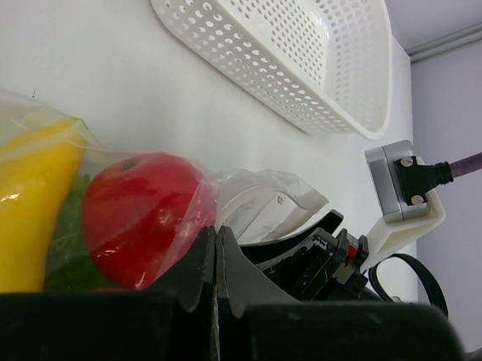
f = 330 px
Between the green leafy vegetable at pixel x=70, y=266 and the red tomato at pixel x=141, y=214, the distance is 6.0 cm.
